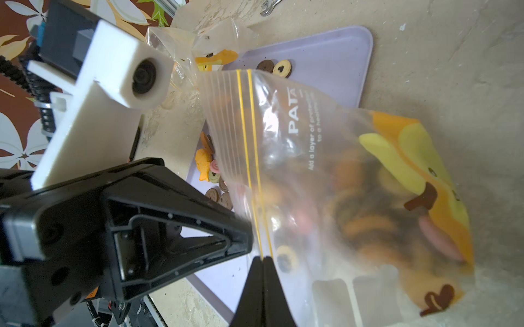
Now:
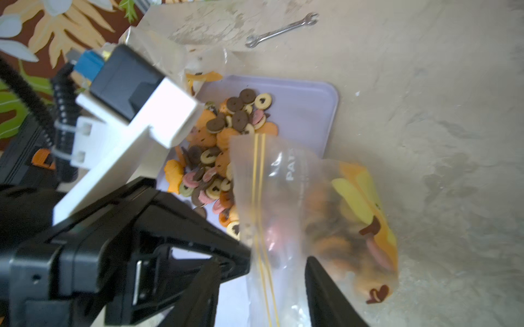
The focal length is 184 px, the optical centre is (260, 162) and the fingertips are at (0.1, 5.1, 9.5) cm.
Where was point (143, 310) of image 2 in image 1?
[136, 287]
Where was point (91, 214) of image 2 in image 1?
[64, 185]
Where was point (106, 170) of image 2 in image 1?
[66, 136]
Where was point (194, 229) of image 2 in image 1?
[177, 199]
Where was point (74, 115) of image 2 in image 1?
[48, 91]
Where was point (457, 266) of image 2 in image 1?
out of view
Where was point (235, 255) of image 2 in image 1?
[229, 230]
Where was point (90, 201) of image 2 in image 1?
[70, 174]
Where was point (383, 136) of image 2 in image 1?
[448, 75]
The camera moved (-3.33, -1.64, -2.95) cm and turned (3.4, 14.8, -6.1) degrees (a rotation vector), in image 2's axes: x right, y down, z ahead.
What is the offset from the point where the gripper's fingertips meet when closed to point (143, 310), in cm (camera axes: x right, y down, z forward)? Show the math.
Match in image 1: (136, 287)
Lens distortion: small
With the camera's turn undone = (136, 287) rotated by (-3.4, -14.8, 6.1) degrees = (20, 321)
Shift in x = 20 - 143 = -123 px
Pixels from centre = 20 - 260 = -240 px
Depth = (focal length · move right - pixels from centre · move ahead) / shift = (184 · (-3.33) - (-240) · (-2.95)) / (-123) = (-612.72 - 708) / (-123) = -1320.72 / (-123) = 10.7 cm
Right of the camera ≈ -6.9 cm
Down from the camera ≈ 8.0 cm
From the fingertips = (right, down, depth) - fingertips = (-6.9, 8.0, 10.7) - (0.1, 5.1, 9.5) = (-7.0, 2.9, 1.2) cm
Would closing now pinch that exact spot? no
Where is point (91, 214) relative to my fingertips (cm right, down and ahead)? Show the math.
Match in image 1: (64, 185)
Lens distortion: small
With the camera's turn undone = (64, 185) rotated by (-3.4, -14.8, 6.1) degrees = (-86, 175)
Shift in x = -86 - 91 = -177 px
Pixels from centre = -86 - 260 = -346 px
Depth = (focal length · move right - pixels from centre · move ahead) / shift = (184 · (-3.33) - (-346) · (-2.95)) / (-177) = (-612.72 - 1020.7) / (-177) = -1633.42 / (-177) = 9.2 cm
Right of the camera ≈ -8.5 cm
Down from the camera ≈ 2.4 cm
From the fingertips = (right, down, depth) - fingertips = (-8.5, 2.4, 9.2) - (0.1, 5.1, 9.5) = (-8.6, -2.7, -0.3) cm
Would closing now pinch that exact spot? no
